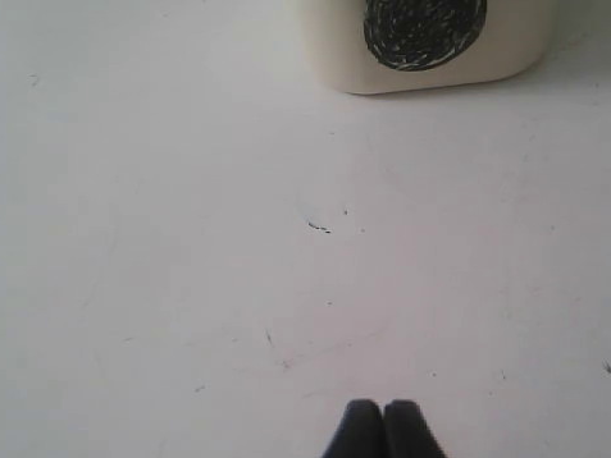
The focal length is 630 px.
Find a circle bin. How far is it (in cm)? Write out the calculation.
Location: (427, 53)
Edges: (306, 47), (546, 47)
Size in pixels = 546 - 306 = 240 px
True size ≈ 13.6 cm
Depth = focal length × true size / size in pixels = 630 × 13.6 / 240 = 35.7 cm
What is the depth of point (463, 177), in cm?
32.1
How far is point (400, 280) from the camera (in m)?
0.278
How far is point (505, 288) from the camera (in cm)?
27.1
